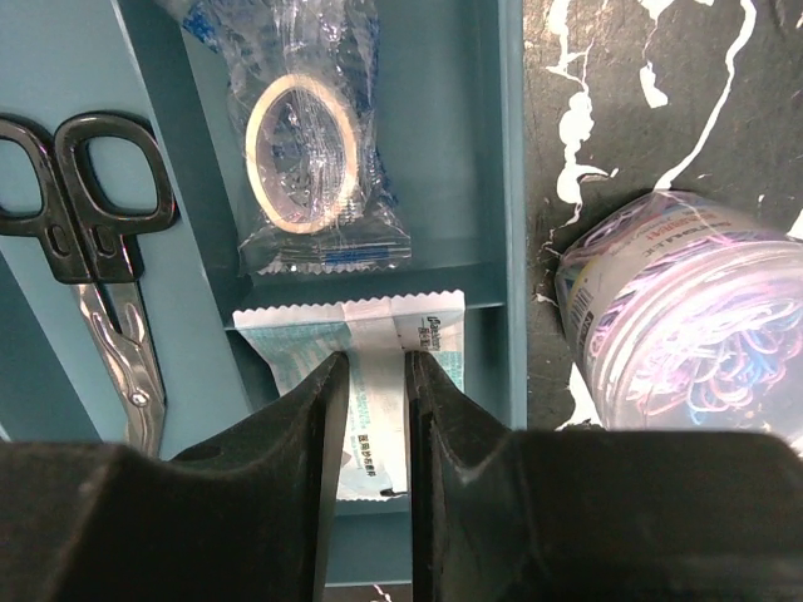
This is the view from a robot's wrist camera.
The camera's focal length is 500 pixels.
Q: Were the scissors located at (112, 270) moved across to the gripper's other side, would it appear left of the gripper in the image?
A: No.
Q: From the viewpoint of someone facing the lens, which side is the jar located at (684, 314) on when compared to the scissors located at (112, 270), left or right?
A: Left.
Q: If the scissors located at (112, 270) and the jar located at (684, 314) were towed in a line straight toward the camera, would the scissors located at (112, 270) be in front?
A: No.
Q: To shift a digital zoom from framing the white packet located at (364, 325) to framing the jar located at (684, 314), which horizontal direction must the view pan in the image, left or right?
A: Right.
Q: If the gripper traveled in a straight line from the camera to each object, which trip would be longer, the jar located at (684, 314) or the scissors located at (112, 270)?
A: The scissors.
